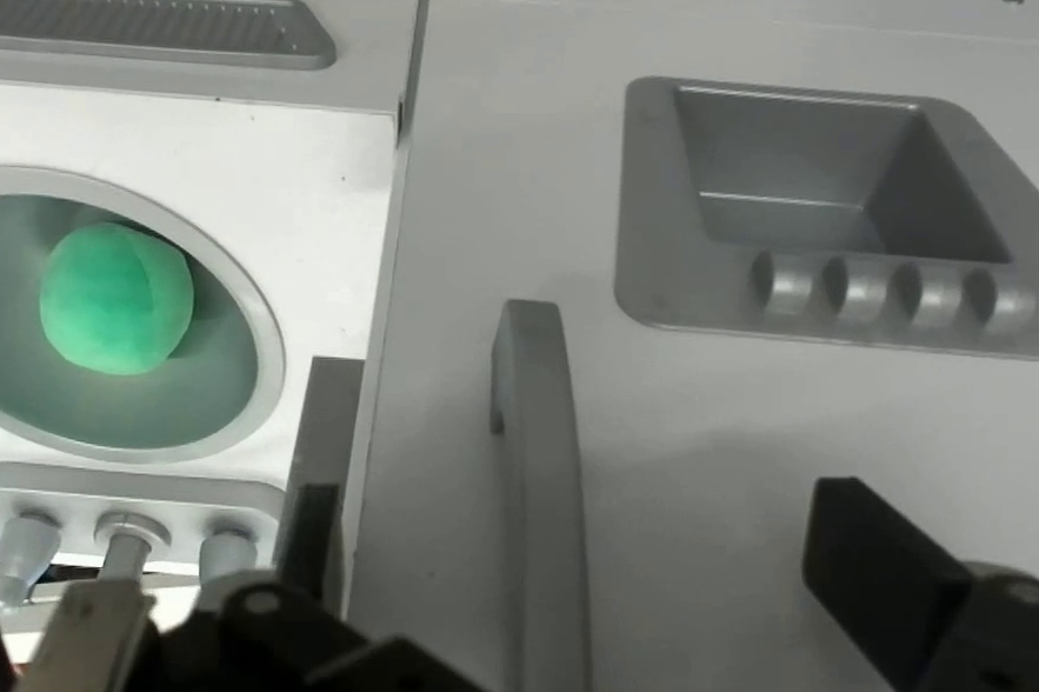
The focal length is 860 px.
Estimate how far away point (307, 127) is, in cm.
27.5
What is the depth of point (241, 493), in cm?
41.7
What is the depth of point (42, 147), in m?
0.287
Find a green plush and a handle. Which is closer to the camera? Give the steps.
Green plush: pixel (119, 286), depth: about 35.2 cm
Handle: pixel (532, 421), depth: about 16.4 cm
Depths: 16.4 < 35.2
Closer to the camera: handle
